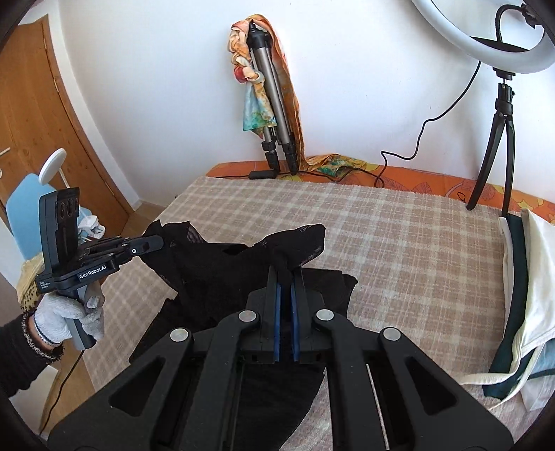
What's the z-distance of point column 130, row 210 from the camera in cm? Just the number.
142.6
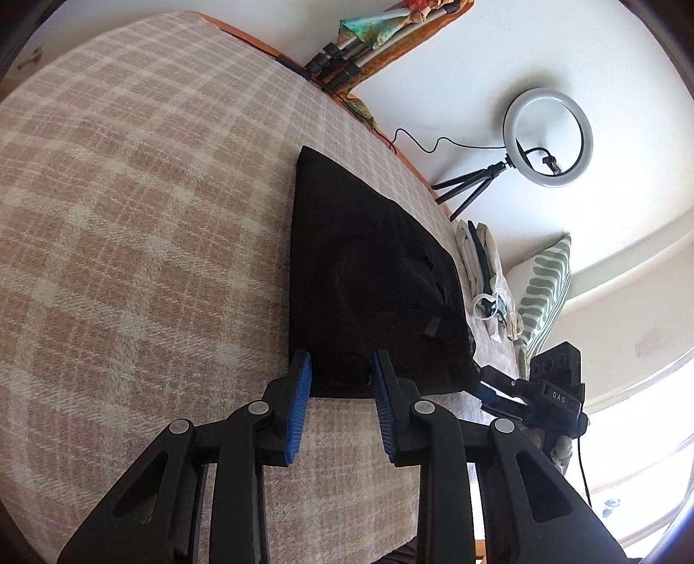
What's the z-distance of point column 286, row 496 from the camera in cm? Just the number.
10.1
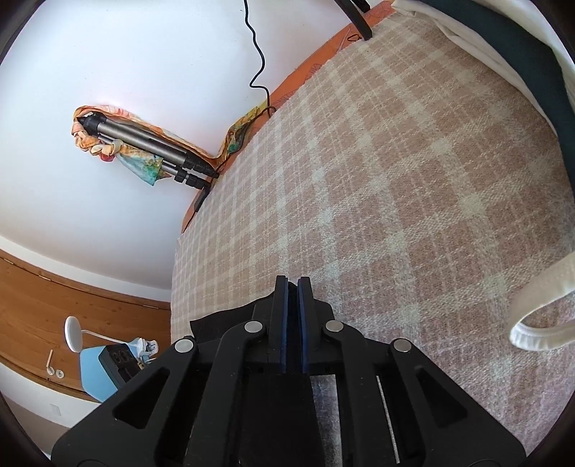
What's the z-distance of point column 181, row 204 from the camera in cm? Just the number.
56.8
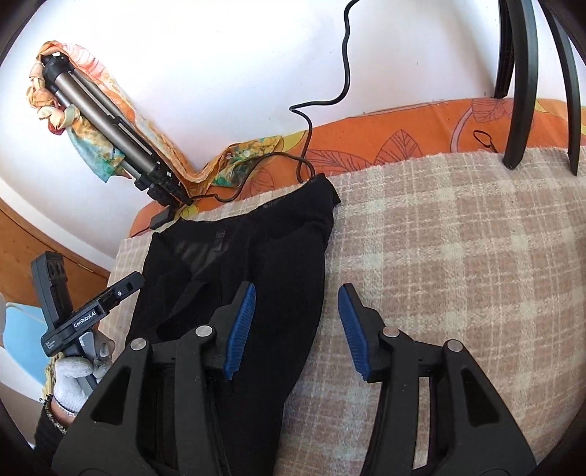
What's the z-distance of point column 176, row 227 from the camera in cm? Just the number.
25.4
